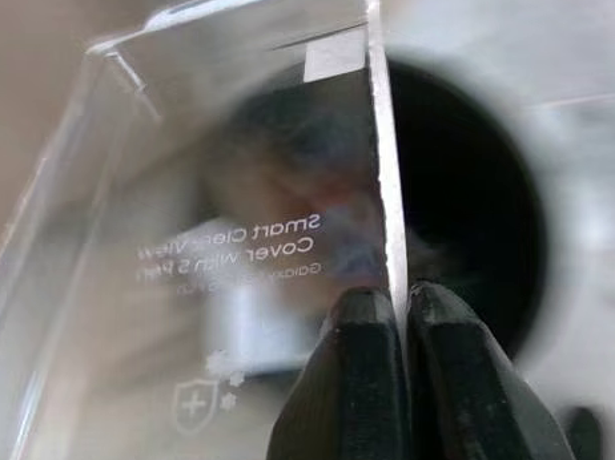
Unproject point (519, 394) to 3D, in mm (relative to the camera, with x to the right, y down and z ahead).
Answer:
(26, 20, 62)

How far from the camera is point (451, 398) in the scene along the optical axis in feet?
0.202

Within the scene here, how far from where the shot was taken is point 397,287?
95mm

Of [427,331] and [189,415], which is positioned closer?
[427,331]

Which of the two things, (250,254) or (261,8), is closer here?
(250,254)

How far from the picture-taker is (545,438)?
0.190 ft

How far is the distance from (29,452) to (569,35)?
0.890m

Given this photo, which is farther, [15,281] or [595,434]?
[595,434]

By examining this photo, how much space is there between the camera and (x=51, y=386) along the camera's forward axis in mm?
128

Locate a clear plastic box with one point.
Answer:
(188, 277)

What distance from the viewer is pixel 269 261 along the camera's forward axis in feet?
0.418

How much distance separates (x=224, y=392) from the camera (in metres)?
0.116

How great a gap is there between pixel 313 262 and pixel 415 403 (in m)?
0.056

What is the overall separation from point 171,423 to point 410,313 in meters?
0.066

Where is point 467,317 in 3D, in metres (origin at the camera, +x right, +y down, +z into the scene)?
(0.023, 0.012, 0.075)

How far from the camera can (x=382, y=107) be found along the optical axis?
0.112 meters

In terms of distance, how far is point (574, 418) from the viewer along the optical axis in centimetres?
60.1
